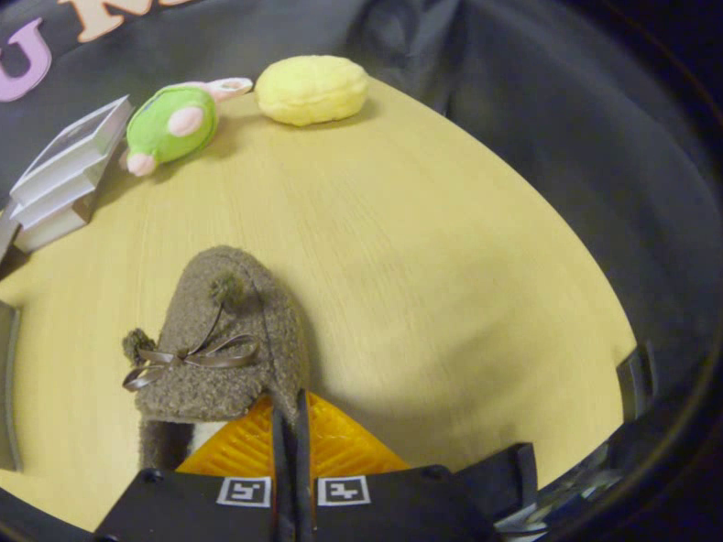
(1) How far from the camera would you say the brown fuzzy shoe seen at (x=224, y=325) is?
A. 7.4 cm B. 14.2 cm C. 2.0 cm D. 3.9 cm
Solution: B
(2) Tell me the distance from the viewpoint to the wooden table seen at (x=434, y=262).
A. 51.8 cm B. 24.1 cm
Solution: B
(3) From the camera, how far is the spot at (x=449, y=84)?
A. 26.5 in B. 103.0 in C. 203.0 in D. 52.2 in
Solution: A
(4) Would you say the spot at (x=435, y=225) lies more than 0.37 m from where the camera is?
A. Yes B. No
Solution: B
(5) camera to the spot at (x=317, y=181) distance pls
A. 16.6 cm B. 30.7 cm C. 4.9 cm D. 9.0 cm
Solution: B
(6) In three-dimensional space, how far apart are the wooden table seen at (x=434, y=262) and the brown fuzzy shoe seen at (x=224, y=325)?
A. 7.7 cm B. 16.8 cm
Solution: B
